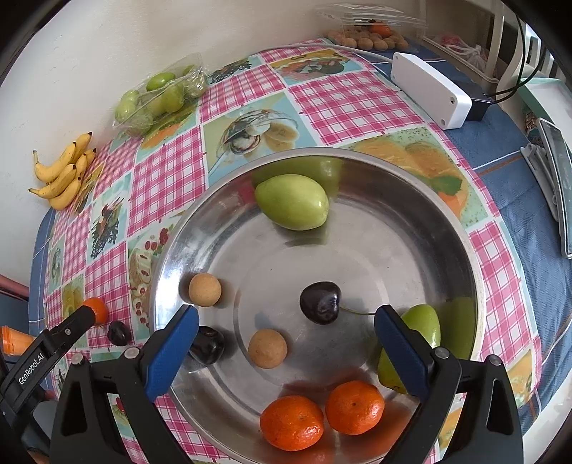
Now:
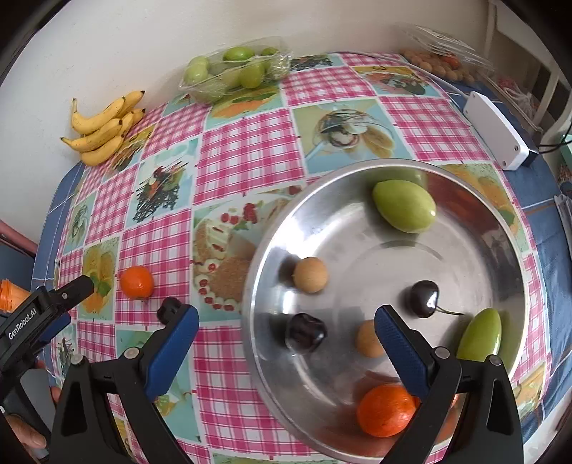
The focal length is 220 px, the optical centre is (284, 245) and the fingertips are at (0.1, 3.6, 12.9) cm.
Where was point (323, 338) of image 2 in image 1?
[219, 349]
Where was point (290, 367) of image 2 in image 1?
[201, 379]
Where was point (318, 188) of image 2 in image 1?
[199, 205]
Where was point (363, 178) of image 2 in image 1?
[246, 183]
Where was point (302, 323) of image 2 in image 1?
[195, 337]
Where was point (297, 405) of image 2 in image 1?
[212, 418]
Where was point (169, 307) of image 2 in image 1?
[117, 330]
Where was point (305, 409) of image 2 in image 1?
[220, 423]
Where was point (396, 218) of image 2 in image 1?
[280, 218]
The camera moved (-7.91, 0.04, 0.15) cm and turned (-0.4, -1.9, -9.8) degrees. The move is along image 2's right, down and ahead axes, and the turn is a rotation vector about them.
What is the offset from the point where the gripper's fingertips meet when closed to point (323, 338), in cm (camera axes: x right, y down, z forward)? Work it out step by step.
Same point in image 1: (219, 349)
Lens distortion: too large to triangulate
Depth by eye ~ 13.4 cm
Right of the camera ~ 2.5 cm
Down from the camera ~ 6.1 cm
From the fingertips = (right, down, depth) - fingertips = (2.5, 6.1, 13.4) - (0.1, 3.6, 12.9) = (2.4, 2.5, 0.5) cm
Between the fingers? no
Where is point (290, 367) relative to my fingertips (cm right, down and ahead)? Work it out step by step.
Same point in image 1: (201, 379)
Lens distortion: too large to triangulate
Depth by eye ~ 14.0 cm
Right of the camera ~ 0.4 cm
Down from the camera ~ 8.7 cm
From the fingertips = (right, down, depth) - fingertips = (0.4, 8.7, 14.0) - (0.1, 3.6, 12.9) = (0.3, 5.1, 1.1) cm
Between the fingers? no
